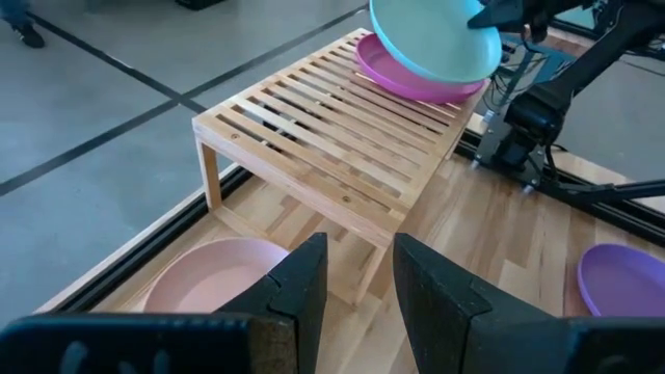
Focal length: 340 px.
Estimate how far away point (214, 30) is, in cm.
280.8
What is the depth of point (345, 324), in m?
0.412
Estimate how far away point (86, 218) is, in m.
1.421
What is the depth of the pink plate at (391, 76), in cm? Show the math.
Real size ≈ 17.1 cm
Opposite edges: (356, 51), (465, 98)
Size in the image = sqrt((465 - 356)^2 + (98 - 51)^2) = 119 px
Depth = focal length * real size / size in the image = 340 * 17.1 / 119 = 48.9 cm
